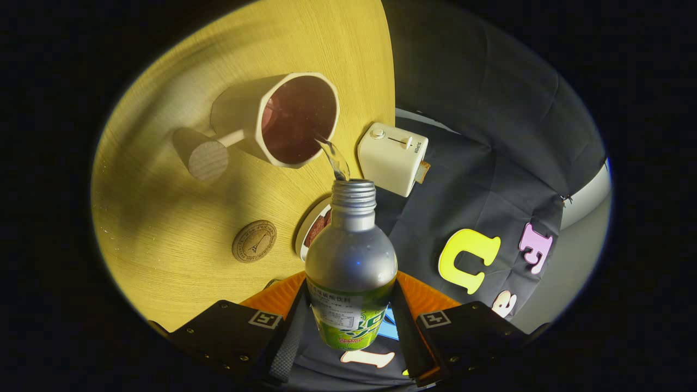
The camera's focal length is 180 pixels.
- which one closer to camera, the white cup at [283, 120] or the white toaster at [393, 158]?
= white cup
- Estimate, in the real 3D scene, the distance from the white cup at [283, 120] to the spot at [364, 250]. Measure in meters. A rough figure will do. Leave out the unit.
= 0.15
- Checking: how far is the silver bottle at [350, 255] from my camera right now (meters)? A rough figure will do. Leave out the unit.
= 0.10
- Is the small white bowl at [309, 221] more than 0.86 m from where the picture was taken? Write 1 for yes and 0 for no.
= 0
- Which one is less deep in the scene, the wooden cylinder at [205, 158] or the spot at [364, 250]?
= wooden cylinder at [205, 158]
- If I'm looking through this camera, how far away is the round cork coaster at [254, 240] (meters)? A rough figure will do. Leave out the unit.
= 0.25
